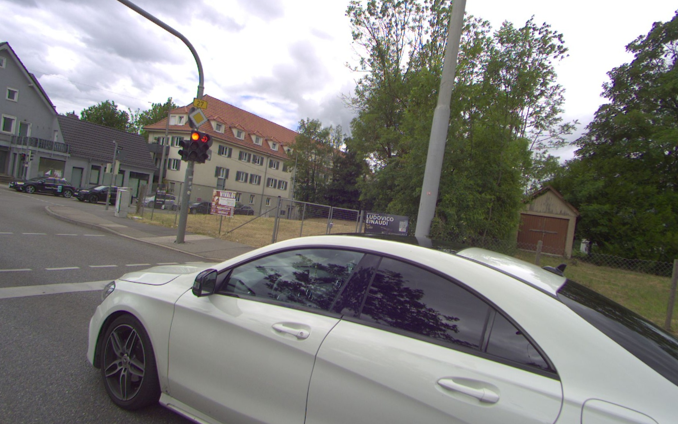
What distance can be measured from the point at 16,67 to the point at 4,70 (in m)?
1.09

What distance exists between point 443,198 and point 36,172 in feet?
126

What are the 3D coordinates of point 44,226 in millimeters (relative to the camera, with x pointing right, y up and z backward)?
(-8900, -429, -11572)

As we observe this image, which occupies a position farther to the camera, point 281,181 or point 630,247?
point 281,181

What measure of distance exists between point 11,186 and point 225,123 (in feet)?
83.5

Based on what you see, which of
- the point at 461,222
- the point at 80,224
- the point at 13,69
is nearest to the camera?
the point at 461,222

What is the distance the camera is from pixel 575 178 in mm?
21718

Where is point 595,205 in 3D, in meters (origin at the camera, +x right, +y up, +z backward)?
(13.07, 0.32, -19.79)

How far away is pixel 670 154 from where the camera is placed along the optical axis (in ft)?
70.2

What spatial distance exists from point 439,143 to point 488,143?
4377 millimetres

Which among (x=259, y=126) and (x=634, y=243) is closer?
(x=634, y=243)

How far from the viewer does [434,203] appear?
375 inches

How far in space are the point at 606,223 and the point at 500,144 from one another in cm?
1266

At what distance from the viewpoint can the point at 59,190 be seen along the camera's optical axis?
1219 inches

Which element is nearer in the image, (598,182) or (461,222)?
(461,222)

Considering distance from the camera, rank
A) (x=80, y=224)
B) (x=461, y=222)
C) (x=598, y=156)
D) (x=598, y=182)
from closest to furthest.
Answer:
(x=461, y=222) < (x=80, y=224) < (x=598, y=182) < (x=598, y=156)

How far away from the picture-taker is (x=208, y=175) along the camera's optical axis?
50744mm

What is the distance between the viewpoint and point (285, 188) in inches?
2559

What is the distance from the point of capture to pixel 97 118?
48.7 metres

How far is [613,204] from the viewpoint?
2013 centimetres

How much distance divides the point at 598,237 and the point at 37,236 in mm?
24188

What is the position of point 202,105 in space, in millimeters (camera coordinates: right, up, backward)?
(-4018, 3018, -11319)

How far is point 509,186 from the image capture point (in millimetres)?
11517
